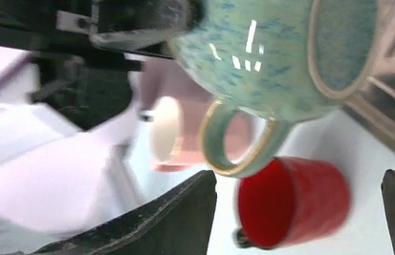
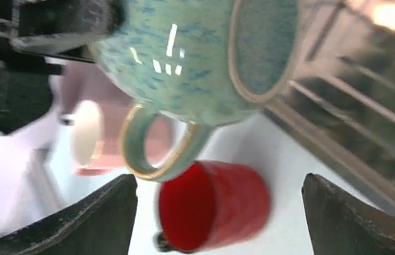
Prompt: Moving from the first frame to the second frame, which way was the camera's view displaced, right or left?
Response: right

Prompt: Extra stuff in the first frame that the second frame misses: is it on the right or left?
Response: left

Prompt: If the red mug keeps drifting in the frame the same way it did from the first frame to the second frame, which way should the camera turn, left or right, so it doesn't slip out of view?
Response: left

